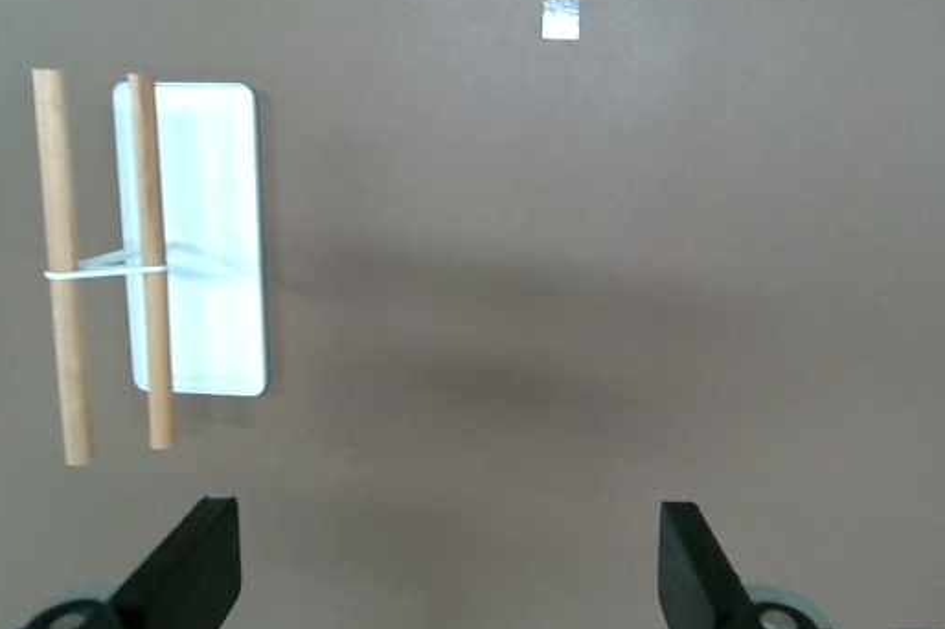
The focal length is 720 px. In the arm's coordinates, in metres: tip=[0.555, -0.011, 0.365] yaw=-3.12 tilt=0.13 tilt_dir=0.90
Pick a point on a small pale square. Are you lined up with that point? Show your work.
Small pale square: at (563, 17)
Going straight down, the gripper lands at: (525, 233)
Offset right in the picture ≈ 0.028 m
Offset up in the picture ≈ 0.153 m
Picture right, in the arm's axes = (cos(yaw), sin(yaw)) = (cos(-3.12), sin(-3.12)) = (-1.000, -0.022)
Picture up, in the arm's axes = (-sin(yaw), cos(yaw)) = (0.022, -1.000)
Move = offset right · picture right + offset up · picture up = 0.028 · (-1.000, -0.022) + 0.153 · (0.022, -1.000) = (-0.025, -0.154) m
Target = tip + move = (0.555, -0.011) + (-0.025, -0.154) = (0.530, -0.165) m
Length of the move = √((-0.025)² + (-0.154)²) = 0.156 m
Lined up (within 0.02 m)? 0.156 ≥ 0.02, so no
